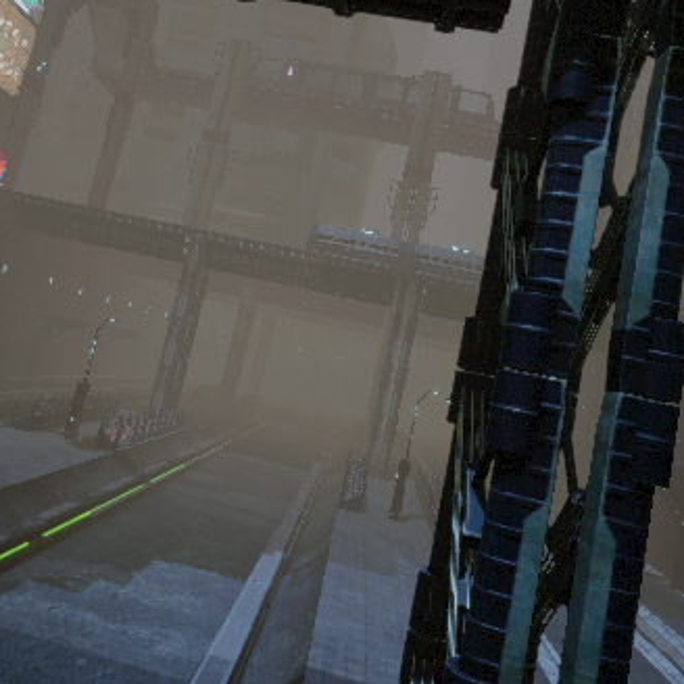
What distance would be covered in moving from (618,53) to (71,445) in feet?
92.2

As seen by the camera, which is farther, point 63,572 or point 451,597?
point 63,572

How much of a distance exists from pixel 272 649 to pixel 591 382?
114 ft

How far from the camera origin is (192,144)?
6946cm

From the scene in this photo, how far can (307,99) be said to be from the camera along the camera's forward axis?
176ft

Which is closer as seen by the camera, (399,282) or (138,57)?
(399,282)

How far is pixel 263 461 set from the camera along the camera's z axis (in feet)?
143

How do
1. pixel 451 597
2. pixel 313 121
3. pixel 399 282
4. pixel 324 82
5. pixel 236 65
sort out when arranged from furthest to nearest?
pixel 324 82 → pixel 313 121 → pixel 236 65 → pixel 399 282 → pixel 451 597

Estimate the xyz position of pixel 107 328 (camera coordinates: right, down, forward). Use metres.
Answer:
(-21.81, -1.54, 60.70)

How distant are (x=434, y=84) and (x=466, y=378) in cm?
4831

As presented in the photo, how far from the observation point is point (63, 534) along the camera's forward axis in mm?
20784

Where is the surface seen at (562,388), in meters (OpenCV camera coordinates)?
(1.75, 0.33, 5.58)

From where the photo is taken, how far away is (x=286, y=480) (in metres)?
39.1

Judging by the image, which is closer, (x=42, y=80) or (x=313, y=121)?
(x=42, y=80)

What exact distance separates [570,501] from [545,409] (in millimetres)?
1739

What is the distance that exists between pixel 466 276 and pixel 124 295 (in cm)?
3852

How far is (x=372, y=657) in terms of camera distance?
15.1 meters

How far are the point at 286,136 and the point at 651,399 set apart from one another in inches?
2405

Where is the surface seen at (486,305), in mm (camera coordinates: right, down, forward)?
(1731, -497, 8219)

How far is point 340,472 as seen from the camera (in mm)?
42345

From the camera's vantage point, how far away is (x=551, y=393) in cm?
559

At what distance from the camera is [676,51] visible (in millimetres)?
5664

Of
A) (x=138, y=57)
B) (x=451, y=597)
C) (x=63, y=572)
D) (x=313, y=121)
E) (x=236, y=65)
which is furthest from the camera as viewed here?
(x=313, y=121)
